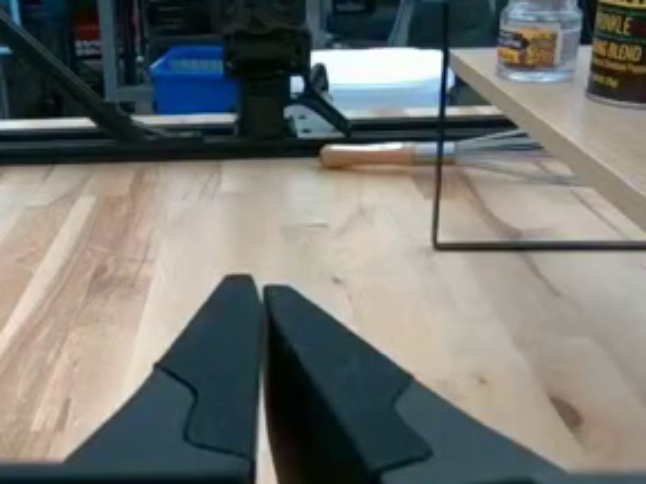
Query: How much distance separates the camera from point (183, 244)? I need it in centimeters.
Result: Roughly 56.4 cm
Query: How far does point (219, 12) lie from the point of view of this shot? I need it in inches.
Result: Roughly 21.9 in
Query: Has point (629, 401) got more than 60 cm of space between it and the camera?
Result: No
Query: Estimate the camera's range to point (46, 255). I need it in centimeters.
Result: Roughly 54.0 cm
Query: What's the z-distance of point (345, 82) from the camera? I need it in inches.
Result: Roughly 70.3 in
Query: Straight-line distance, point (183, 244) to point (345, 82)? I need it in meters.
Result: Roughly 1.293 m
